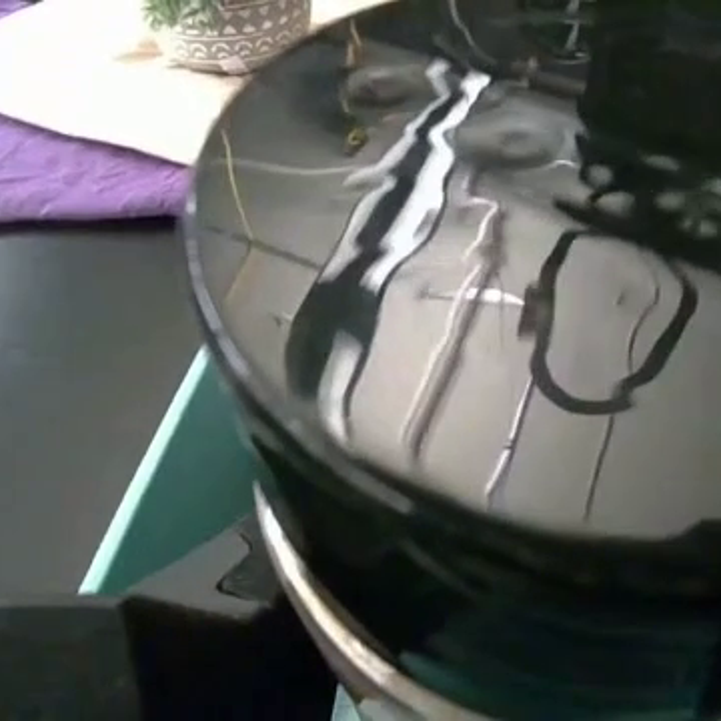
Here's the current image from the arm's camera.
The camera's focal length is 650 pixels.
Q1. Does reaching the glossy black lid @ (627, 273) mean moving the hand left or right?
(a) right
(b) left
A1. a

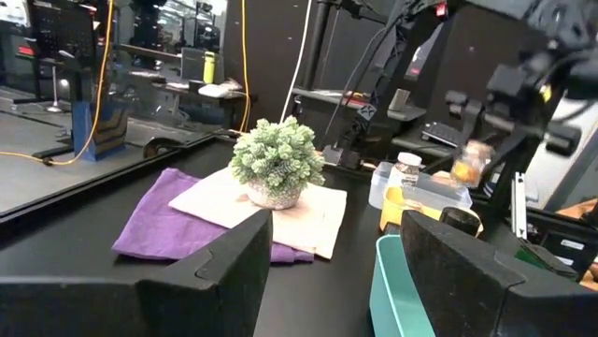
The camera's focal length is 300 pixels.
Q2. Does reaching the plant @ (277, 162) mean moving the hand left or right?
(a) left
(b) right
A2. a

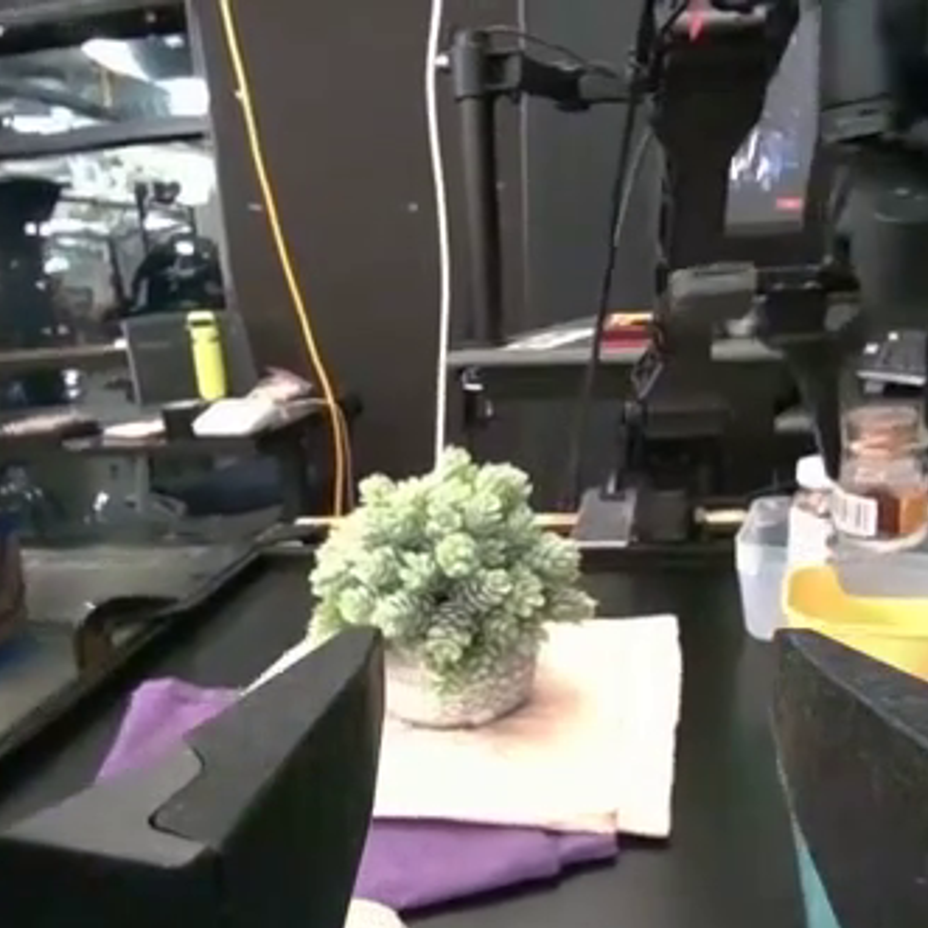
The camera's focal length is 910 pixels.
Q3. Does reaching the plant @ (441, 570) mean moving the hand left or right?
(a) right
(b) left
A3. b

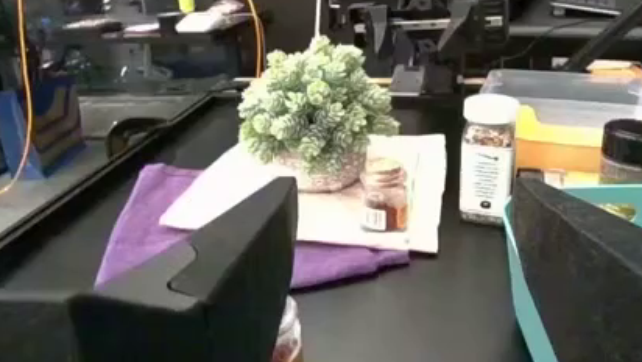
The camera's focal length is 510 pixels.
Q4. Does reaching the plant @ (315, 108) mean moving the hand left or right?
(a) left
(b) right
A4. a

